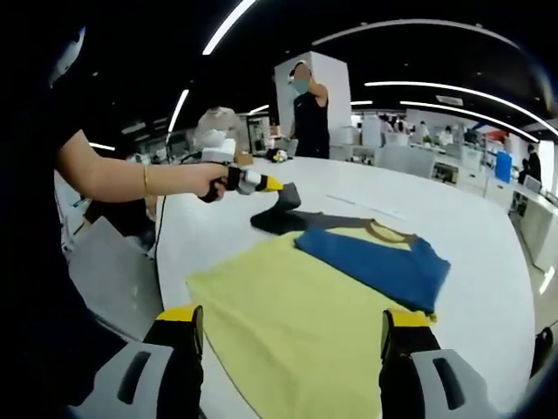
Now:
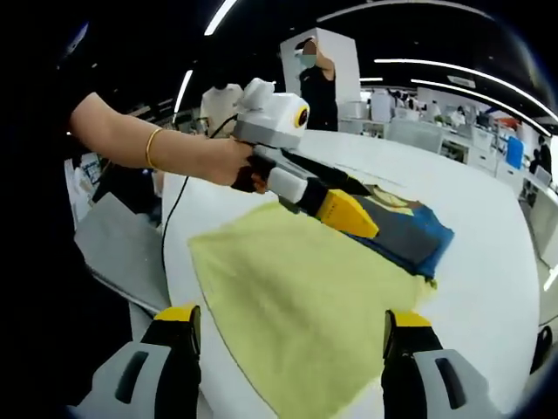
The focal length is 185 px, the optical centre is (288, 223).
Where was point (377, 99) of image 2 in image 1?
[367, 123]
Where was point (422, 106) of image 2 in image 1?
[411, 127]
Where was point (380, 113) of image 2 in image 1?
[371, 138]
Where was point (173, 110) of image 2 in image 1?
[167, 129]
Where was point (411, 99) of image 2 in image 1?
[400, 121]
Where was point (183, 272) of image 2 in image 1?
hidden
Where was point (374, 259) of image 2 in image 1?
[372, 297]
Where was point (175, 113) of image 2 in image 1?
[169, 132]
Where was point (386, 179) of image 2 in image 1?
[382, 211]
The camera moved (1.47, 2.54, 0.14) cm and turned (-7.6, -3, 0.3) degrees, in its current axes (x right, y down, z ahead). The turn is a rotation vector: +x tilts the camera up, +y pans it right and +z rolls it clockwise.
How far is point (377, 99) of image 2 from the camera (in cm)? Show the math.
In image 1: (367, 123)
Lens distortion: too large to triangulate
Depth by eye ≈ 190.1 cm
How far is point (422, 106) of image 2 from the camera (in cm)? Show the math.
In image 1: (411, 127)
Lens distortion: too large to triangulate
Depth by eye ≈ 370.0 cm
